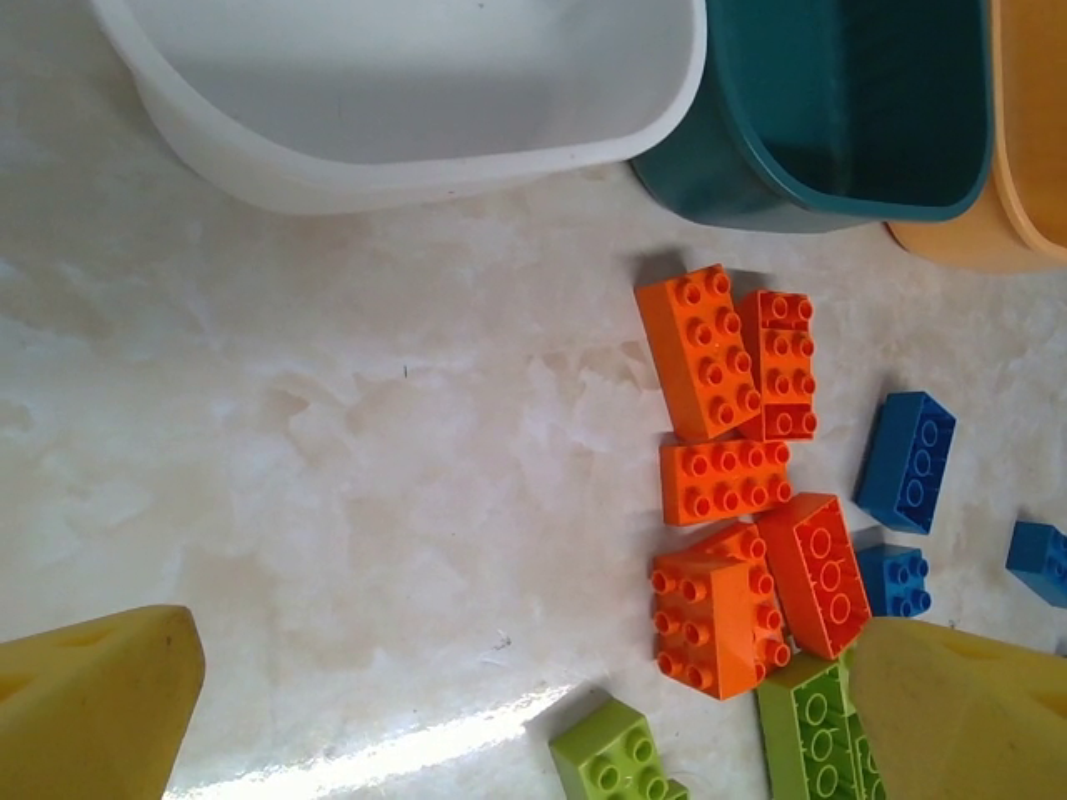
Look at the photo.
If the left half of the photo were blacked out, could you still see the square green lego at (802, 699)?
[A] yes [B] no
A
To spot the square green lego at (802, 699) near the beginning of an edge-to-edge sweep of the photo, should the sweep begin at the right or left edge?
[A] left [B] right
B
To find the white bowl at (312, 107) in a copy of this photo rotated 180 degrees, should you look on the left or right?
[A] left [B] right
B
